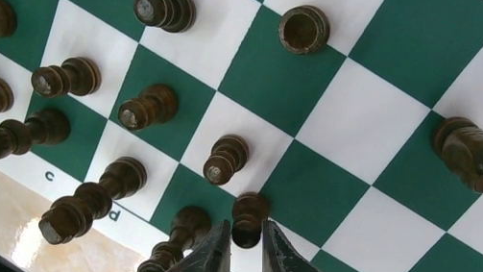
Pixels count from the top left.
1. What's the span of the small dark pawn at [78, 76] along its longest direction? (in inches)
Probably 1.1 in.
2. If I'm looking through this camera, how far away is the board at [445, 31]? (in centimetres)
Approximately 12.9 cm.
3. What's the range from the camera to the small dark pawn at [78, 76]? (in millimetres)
That's 149 mm.
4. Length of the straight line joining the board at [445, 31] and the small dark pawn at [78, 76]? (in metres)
I get 0.138 m.
